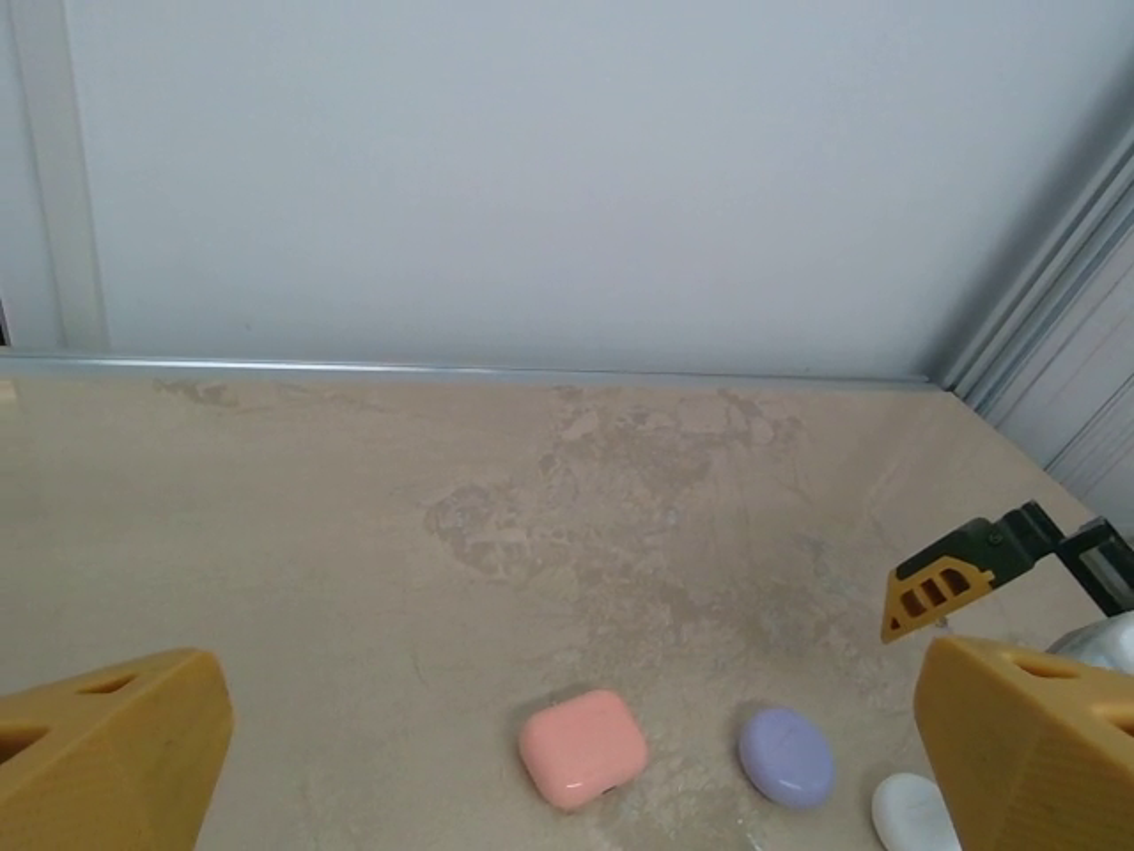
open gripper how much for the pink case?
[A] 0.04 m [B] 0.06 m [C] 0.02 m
B
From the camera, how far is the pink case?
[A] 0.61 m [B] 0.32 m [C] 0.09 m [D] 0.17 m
B
